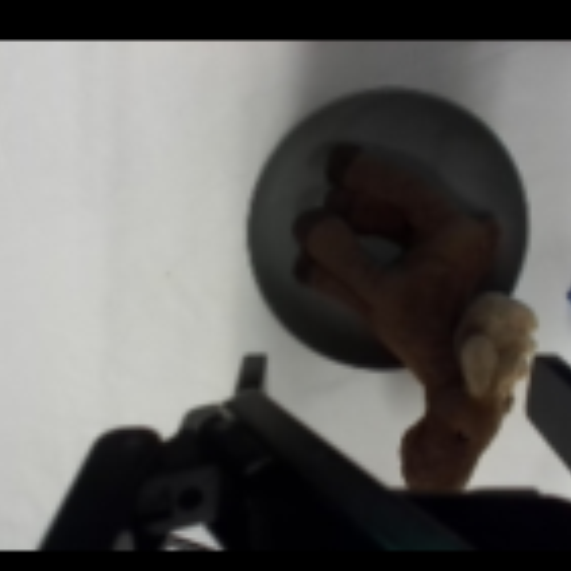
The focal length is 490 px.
> Would you say the grey bowl at pixel x=273, y=236 lies more than 28 inches from where the camera is?
no
> Which has the lower depth value, the deer at pixel x=415, y=277 or the spot at pixel x=58, y=253?
deer at pixel x=415, y=277
> Would you say the spot at pixel x=58, y=431 or the spot at pixel x=508, y=220 is farther from the camera?
spot at pixel x=58, y=431
> Which is at less depth: the spot at pixel x=200, y=386 or the spot at pixel x=325, y=159?
spot at pixel x=325, y=159
